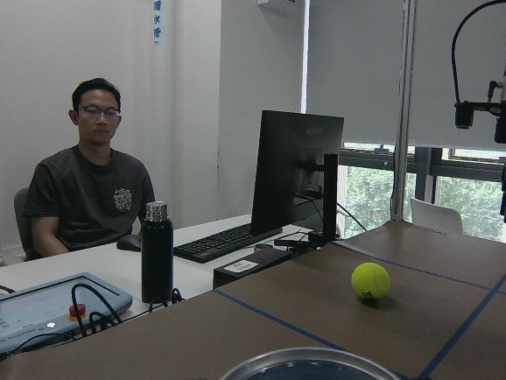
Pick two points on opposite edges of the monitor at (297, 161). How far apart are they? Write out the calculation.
Real size: about 31.5 cm
Endpoints: (293, 223), (301, 113)
Size in the image = sqrt((301 - 293)^2 + (223 - 113)^2) = 110 px
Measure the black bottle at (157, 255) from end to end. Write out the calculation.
Real size: about 22.9 cm
Endpoints: (157, 201), (157, 302)
Size in the image = 302 - 201 = 101 px
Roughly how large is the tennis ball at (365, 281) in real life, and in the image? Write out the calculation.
Real size: about 6.8 cm
Endpoints: (351, 281), (389, 281)
Size in the image = 389 - 351 = 38 px
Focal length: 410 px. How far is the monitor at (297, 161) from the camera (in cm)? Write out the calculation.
Depth = focal length * real size / size in the image = 410 * 31.5 / 110 = 117.4 cm
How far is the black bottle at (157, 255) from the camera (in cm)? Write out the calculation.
Depth = focal length * real size / size in the image = 410 * 22.9 / 101 = 93.0 cm
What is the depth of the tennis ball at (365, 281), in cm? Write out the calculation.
Depth = focal length * real size / size in the image = 410 * 6.8 / 38 = 73.4 cm
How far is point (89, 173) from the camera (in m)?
1.588
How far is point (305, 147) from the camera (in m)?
1.177
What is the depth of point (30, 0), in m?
2.136
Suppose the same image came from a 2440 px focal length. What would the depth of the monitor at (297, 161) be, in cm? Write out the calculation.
Depth = focal length * real size / size in the image = 2440 * 31.5 / 110 = 698.7 cm
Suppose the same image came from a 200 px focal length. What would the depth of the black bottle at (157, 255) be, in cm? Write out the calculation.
Depth = focal length * real size / size in the image = 200 * 22.9 / 101 = 45.3 cm
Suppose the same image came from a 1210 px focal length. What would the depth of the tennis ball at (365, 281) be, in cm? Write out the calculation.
Depth = focal length * real size / size in the image = 1210 * 6.8 / 38 = 216.5 cm
